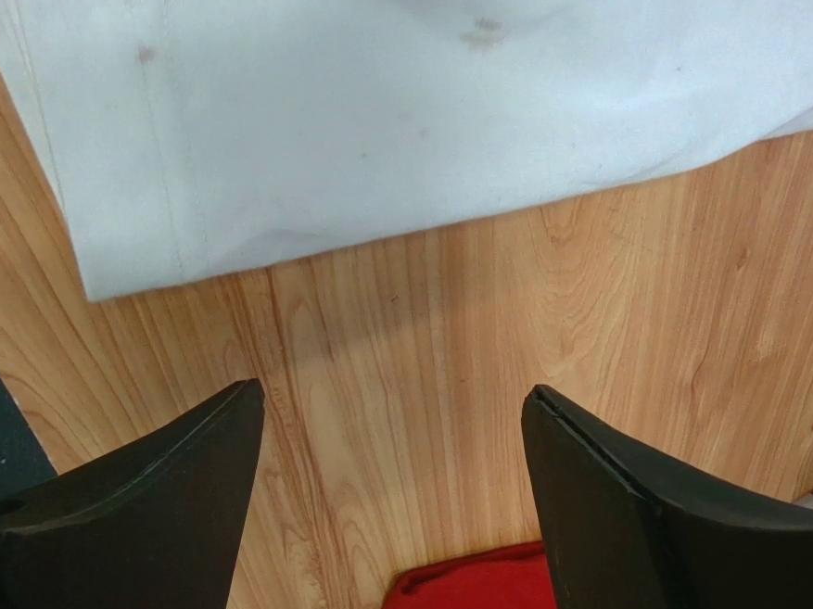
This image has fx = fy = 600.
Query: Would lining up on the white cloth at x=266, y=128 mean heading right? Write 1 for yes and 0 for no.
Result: 0
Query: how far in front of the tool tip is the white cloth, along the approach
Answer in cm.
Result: Approx. 3.2 centimeters.
